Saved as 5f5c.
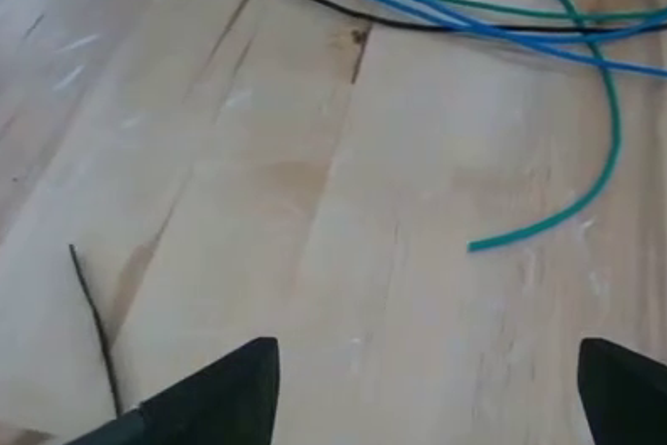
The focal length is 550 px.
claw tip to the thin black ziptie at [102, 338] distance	10.0 cm
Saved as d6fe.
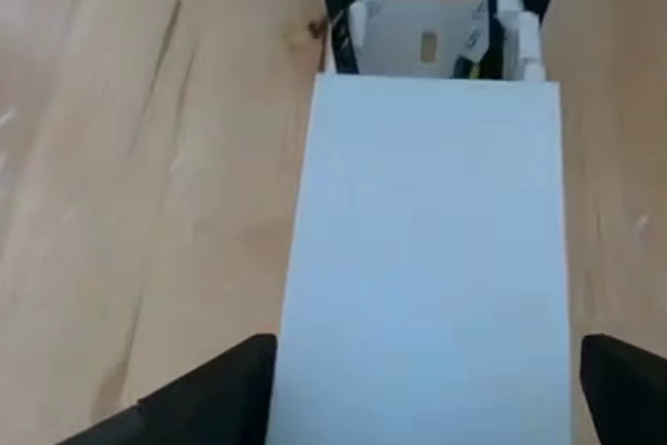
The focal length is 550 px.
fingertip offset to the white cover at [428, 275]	0.3 cm left, then 2.1 cm up, then 0.5 cm back
